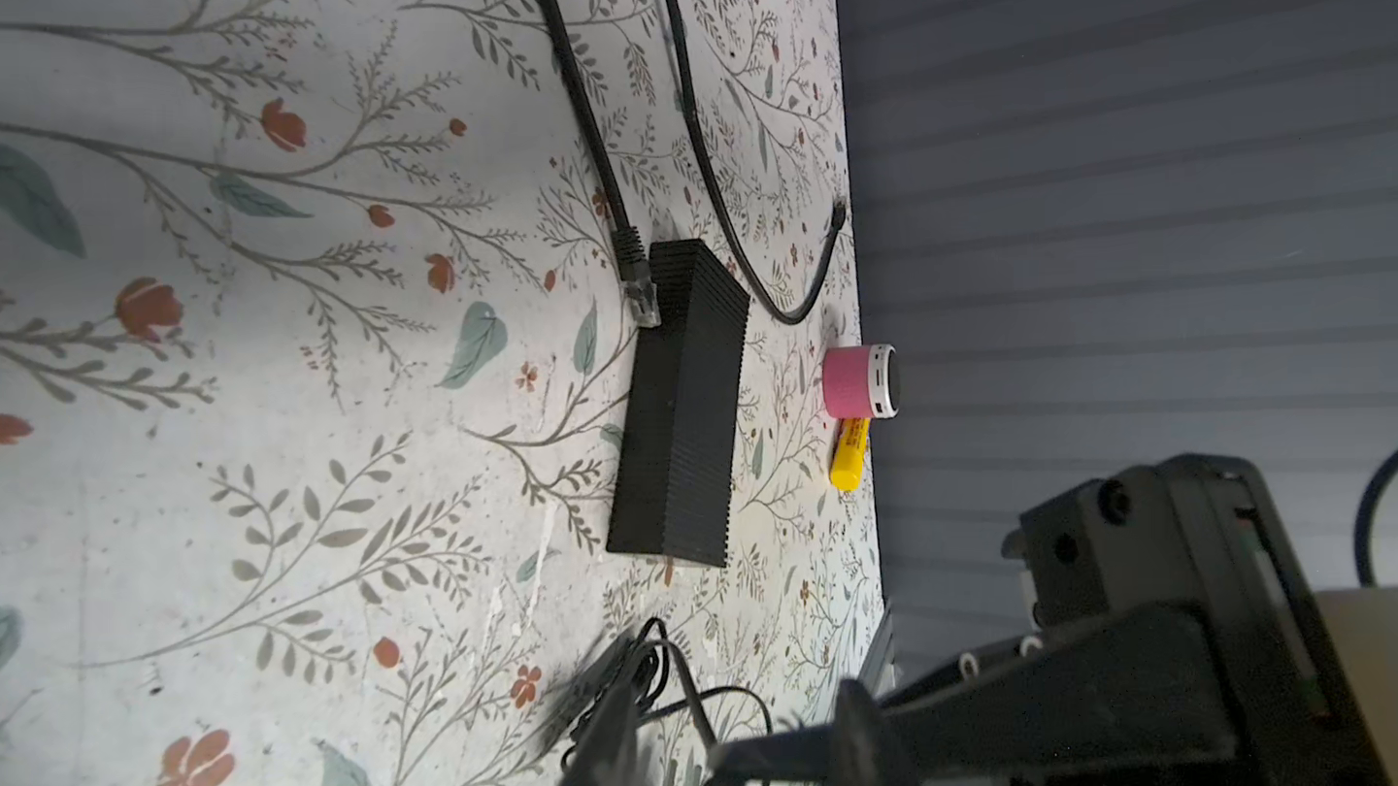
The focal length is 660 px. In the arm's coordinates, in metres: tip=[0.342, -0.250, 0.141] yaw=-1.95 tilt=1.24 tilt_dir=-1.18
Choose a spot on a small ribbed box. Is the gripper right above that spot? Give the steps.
Small ribbed box: at (685, 372)
Spot straight below the gripper: (213, 657)
Offset right in the picture ≈ 0.162 m
Offset up in the picture ≈ 0.089 m
Picture right, in the arm's axes = (cos(yaw), sin(yaw)) = (cos(-1.95), sin(-1.95)) = (-0.370, -0.929)
Picture up, in the arm's axes = (-sin(yaw), cos(yaw)) = (0.929, -0.370)
Move = offset right × picture right + offset up × picture up = 0.162 × (-0.370, -0.929) + 0.089 × (0.929, -0.370) = (0.023, -0.183) m
New position = tip + move = (0.342, -0.250) + (0.023, -0.183) = (0.365, -0.433) m
Length of the move = √(0.023² + (-0.183)²) = 0.184 m
Lined up (within 0.02 m)? 0.184 ≥ 0.02, so no
